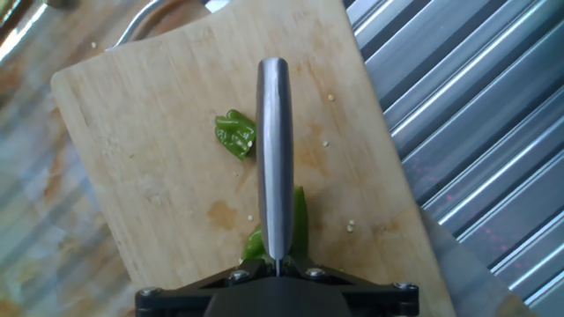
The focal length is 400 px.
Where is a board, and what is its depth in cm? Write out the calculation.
Location: (142, 97)
Edge pixels: (116, 241), (391, 140)
Size in the image = √((391 - 116)² + (241 - 140)²) = 293 px
True size ≈ 23.4 cm
Depth = focal length × true size / size in the image = 400 × 23.4 / 293 = 31.9 cm
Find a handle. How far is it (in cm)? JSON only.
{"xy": [275, 143], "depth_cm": 15.5}
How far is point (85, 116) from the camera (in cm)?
31.8
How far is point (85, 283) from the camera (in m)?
0.35
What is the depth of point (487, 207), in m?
0.32
